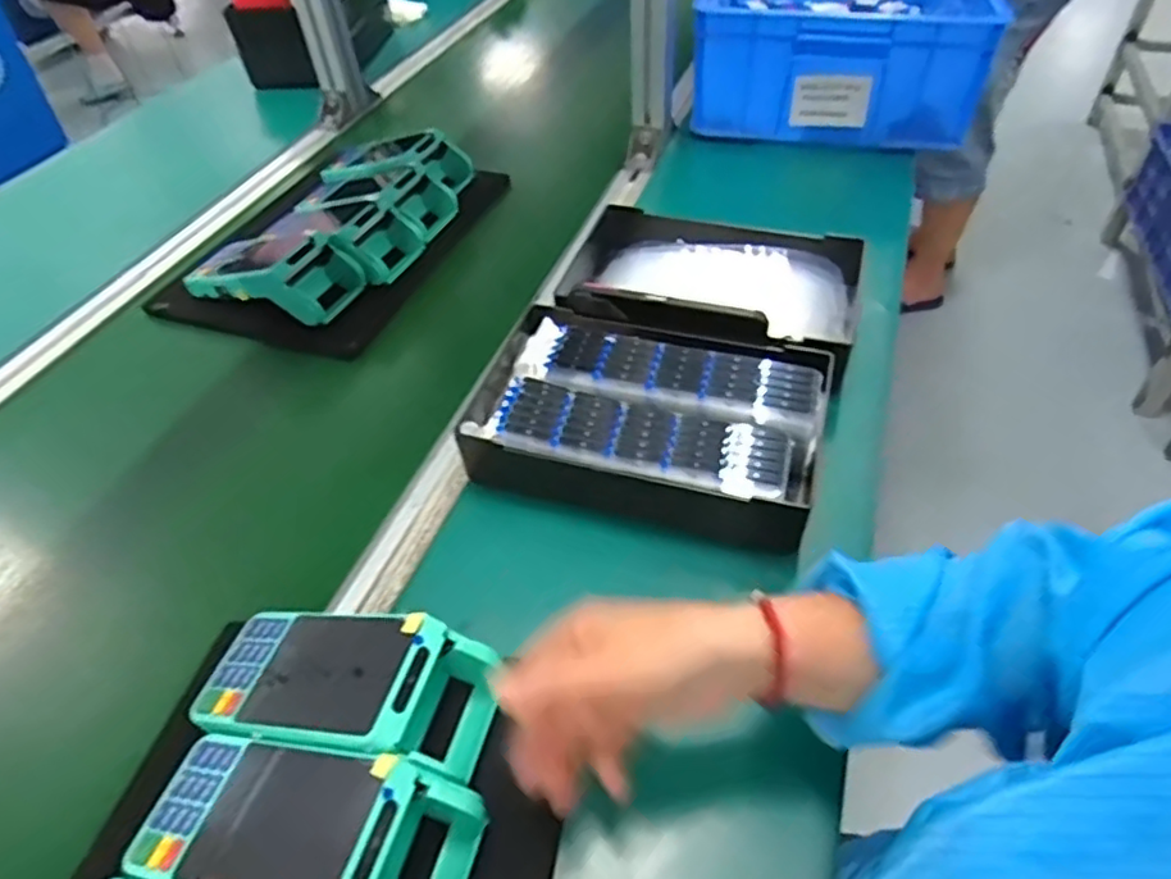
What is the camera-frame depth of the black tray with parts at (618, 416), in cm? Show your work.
Edges: (467, 401), (818, 459)
Physical span across the view ≈ 27.3 cm
Span in the image = √((818 − 467)² + (459 − 401)²) = 356 px
Focal length ≈ 730 px
Depth = focal length × physical span / span in the image = 730 × 27.3 / 356 = 56.0 cm
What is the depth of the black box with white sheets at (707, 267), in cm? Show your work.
Edges: (561, 269), (850, 310)
Physical span across the view ≈ 26.5 cm
Span in the image = √((850 − 561)² + (310 − 269)²) = 292 px
Depth = focal length × physical span / span in the image = 730 × 26.5 / 292 = 66.2 cm
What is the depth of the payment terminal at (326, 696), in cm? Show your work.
Edges: (221, 657), (497, 710)
Physical span across the view ≈ 15.9 cm
Span in the image = √((497 − 221)² + (710 − 657)²) = 281 px
Depth = focal length × physical span / span in the image = 730 × 15.9 / 281 = 41.3 cm
